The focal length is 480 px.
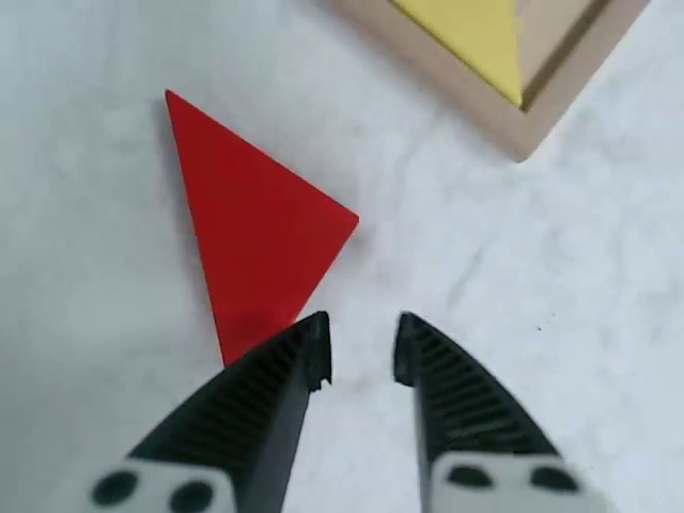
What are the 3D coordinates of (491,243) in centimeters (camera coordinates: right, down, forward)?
(4.4, -0.4, 15.5)

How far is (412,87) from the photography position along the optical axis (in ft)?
0.499

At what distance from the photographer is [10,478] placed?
151 millimetres

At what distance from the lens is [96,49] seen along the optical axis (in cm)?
14.6

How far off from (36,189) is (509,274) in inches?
5.88

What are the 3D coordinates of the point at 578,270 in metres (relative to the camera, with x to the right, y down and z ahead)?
(0.073, 0.005, 0.157)

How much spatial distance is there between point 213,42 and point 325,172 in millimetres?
52

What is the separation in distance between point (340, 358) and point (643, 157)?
118 mm

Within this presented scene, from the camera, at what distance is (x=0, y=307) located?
14.9 cm

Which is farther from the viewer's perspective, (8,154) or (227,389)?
(8,154)

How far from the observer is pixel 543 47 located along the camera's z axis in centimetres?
15.3

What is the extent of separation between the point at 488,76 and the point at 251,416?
0.400 ft

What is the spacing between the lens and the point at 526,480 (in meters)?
0.075

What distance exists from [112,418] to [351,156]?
0.111 m

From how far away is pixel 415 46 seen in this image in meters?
0.151

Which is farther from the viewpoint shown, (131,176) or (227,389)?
(131,176)

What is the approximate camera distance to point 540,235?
0.156 m

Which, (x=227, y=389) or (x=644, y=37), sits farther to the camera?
(x=644, y=37)

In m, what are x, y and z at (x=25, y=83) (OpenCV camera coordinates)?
(-0.099, -0.052, 0.145)

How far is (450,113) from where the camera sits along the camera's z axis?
0.153 m
